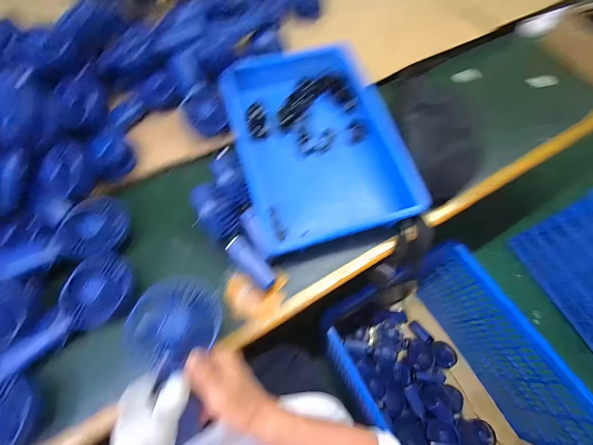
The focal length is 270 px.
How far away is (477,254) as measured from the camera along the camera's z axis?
1.320m

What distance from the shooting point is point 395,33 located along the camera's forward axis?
26.26 inches

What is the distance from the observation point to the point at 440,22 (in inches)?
26.22

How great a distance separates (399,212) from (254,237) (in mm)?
225

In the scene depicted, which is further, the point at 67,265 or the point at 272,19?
the point at 272,19

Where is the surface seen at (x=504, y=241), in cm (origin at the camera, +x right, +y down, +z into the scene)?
(92.7, 8.6, 121.0)

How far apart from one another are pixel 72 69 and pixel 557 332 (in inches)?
68.59

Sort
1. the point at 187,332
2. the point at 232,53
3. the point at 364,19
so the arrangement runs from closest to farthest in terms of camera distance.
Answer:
the point at 187,332
the point at 232,53
the point at 364,19

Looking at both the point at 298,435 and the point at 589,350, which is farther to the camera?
the point at 589,350

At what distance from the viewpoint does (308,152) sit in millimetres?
497

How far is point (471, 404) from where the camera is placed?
0.946 m

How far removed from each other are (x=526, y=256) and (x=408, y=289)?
1.860ft

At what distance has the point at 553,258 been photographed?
3.458 ft

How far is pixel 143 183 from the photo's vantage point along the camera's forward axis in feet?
1.544

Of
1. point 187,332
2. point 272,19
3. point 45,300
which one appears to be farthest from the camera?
point 272,19

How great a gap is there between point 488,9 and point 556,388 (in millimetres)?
961

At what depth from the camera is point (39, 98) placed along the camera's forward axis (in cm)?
39.9

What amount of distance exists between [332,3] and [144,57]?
493 mm

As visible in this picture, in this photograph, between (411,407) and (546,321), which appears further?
(546,321)

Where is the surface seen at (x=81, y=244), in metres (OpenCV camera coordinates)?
(-0.310, 0.032, 0.395)

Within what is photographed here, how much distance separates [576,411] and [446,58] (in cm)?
89.2

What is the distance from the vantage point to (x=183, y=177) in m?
0.501

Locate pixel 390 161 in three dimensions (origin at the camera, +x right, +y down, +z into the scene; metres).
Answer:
(0.159, -0.102, 0.456)
